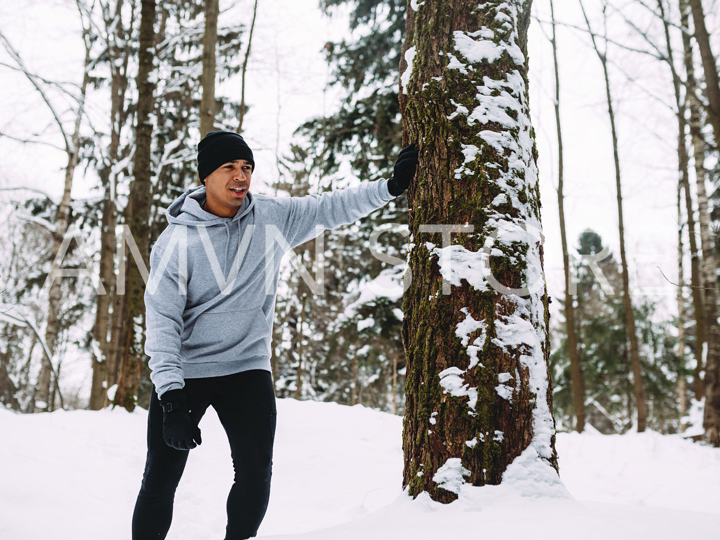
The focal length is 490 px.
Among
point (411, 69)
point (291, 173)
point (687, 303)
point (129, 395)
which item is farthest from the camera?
point (687, 303)

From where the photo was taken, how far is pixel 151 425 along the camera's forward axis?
6.42 ft

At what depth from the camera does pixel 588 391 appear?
652 inches

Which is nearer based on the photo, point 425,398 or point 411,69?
point 425,398

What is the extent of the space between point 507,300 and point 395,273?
6.16 m

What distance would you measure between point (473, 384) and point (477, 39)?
1465mm

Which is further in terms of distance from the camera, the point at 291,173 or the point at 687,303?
the point at 687,303

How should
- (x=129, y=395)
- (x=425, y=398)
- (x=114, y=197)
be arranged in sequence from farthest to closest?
(x=114, y=197) > (x=129, y=395) > (x=425, y=398)

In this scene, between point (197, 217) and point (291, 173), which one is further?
point (291, 173)

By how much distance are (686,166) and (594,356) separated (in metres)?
6.46

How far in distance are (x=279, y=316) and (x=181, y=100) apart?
6.32m

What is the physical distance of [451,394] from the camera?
1.76 m

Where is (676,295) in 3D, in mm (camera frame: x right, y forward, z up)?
(9158, 13921, -749)

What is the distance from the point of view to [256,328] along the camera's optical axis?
6.81ft

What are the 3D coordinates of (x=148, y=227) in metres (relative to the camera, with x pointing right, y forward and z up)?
(-2.82, 6.53, 0.57)

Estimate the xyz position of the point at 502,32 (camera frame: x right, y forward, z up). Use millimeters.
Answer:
(624, 2120, 1044)

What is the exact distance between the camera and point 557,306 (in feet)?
60.0

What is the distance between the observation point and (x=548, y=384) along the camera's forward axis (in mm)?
1845

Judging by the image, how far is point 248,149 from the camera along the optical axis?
225 cm

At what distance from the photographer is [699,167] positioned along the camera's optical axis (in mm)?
7884

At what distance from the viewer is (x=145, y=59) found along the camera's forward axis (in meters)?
6.74

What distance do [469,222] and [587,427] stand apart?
33.9 ft

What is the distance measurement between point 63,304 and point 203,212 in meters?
17.6
